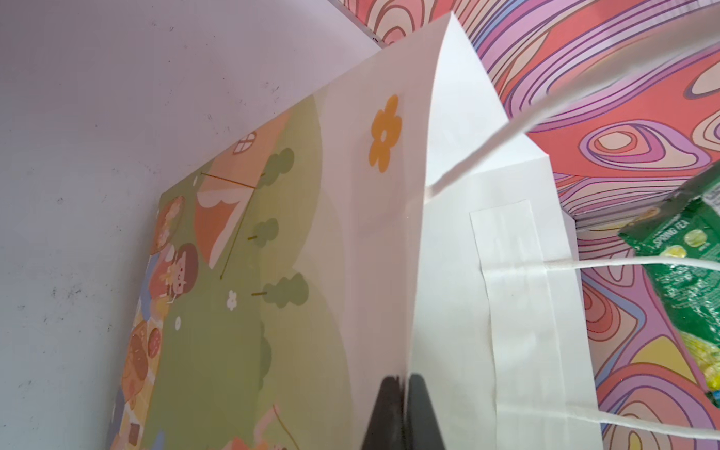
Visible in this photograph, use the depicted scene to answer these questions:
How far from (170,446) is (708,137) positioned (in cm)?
92.7

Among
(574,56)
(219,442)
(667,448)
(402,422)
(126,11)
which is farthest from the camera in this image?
(667,448)

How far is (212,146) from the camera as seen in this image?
0.34 m

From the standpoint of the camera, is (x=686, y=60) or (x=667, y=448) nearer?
(x=686, y=60)

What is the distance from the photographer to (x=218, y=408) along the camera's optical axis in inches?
6.29

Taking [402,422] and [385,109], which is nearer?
[402,422]

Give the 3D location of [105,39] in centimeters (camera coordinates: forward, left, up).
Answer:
(30.9, 21.3, 14.7)

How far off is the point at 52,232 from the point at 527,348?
1.110ft

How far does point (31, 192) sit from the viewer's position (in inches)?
10.44

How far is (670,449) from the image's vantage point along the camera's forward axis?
65.2 centimetres

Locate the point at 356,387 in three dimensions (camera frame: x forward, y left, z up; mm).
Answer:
(104, 0, -44)

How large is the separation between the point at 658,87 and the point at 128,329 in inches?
31.41

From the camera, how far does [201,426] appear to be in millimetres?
168

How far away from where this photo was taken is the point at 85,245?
277 millimetres

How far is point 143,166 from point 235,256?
0.19 m

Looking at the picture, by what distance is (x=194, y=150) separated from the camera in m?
0.34

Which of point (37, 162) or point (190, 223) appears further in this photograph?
point (37, 162)

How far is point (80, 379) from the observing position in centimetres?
26.3

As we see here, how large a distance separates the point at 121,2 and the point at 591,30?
1.959 feet

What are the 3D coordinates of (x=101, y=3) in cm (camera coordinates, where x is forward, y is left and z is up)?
(31.1, 21.9, 17.8)

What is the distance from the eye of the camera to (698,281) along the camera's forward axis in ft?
0.82

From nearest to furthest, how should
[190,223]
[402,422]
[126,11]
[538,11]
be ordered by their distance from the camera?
[402,422], [190,223], [126,11], [538,11]

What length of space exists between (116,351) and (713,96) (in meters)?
0.88
